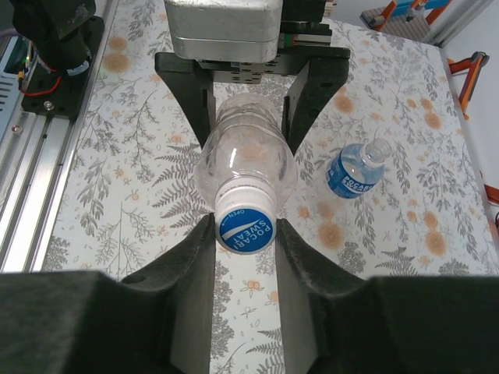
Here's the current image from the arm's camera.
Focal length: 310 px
True or false: from the camera, it is false that the blue cap located at column 243, row 227 is right of the blue-label bottle located at column 352, row 174?
Options: true | false

true

To set a block down between the blue-label bottle located at column 352, row 174 and the blue cap located at column 243, row 227 in the image, which side of the blue cap located at column 243, row 227 should it go on, right or left?
Options: left | right

right

If the blue cap located at column 243, row 227 were moved to exactly where the blue-label bottle located at column 352, row 174 is, would it look smaller in the photo?
Options: yes | no

yes

